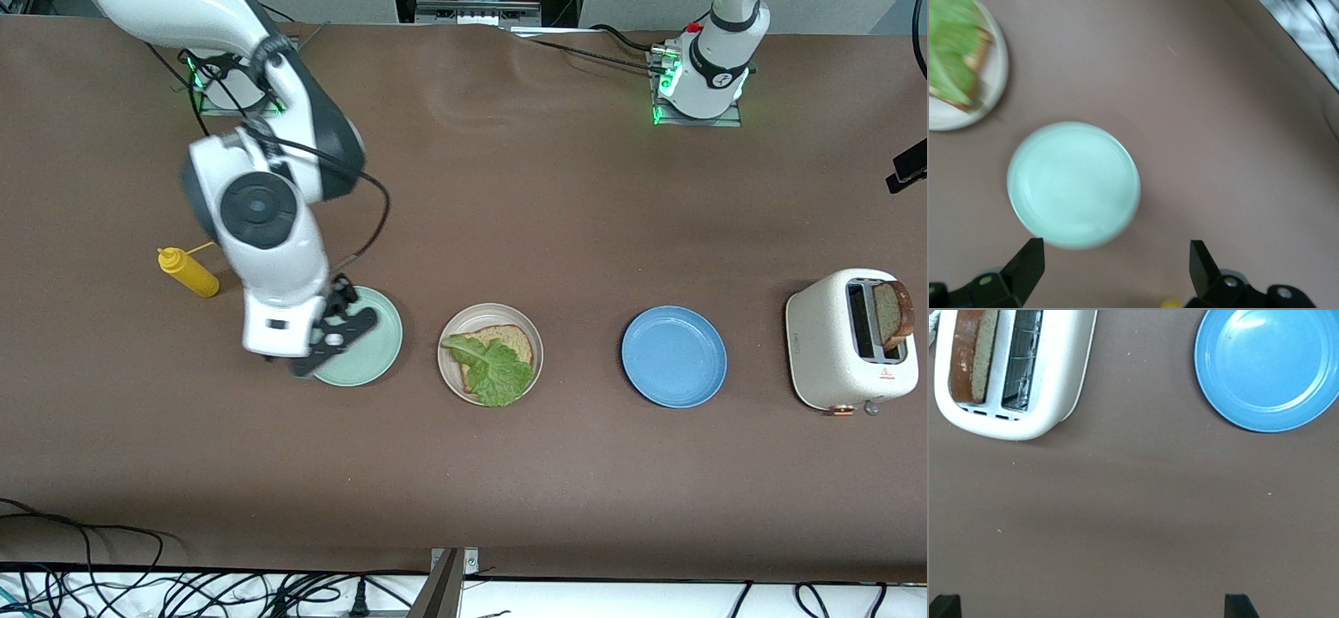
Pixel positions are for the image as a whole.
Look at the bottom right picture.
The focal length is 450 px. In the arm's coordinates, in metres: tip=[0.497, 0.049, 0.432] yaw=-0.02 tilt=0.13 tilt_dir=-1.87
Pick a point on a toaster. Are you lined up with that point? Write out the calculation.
Toaster: at (1021, 320)
Going straight down, the gripper lands at: (1126, 413)
Offset right in the image ~ -0.097 m
Offset up in the image ~ 0.115 m
Image right, in the arm's axes = (cos(yaw), sin(yaw)) = (cos(-0.02), sin(-0.02)) = (1.000, -0.020)
Image up, in the arm's axes = (-sin(yaw), cos(yaw)) = (0.020, 1.000)
Move = offset right * image right + offset up * image up = -0.097 * (1.000, -0.020) + 0.115 * (0.020, 1.000) = (-0.095, 0.117) m
Goal = tip + move = (0.497, 0.049) + (-0.095, 0.117) = (0.402, 0.166) m
Distance to move = sqrt((-0.095)**2 + 0.117**2) = 0.151 m
Lined up (within 0.02 m)? 0.151 >= 0.02, so no
